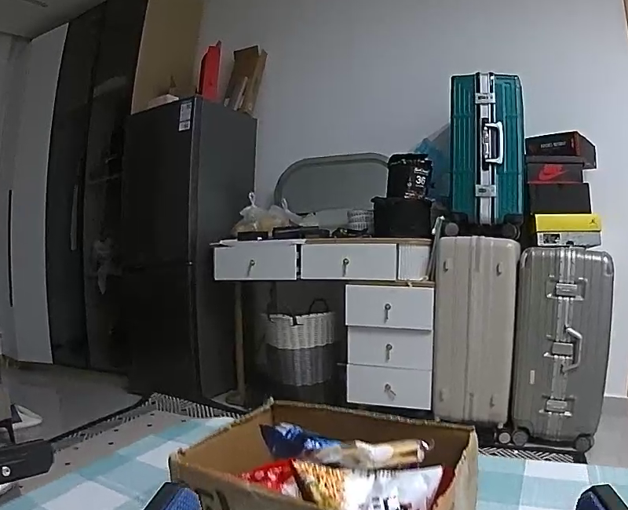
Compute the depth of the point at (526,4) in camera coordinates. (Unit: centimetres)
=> Close to 203.9 centimetres.
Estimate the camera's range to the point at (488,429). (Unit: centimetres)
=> Close to 162.4 centimetres.
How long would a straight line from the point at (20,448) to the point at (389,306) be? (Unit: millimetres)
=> Approximately 1653 millimetres.
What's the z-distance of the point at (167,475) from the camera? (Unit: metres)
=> Close to 0.493 metres.
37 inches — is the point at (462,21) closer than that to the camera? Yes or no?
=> no
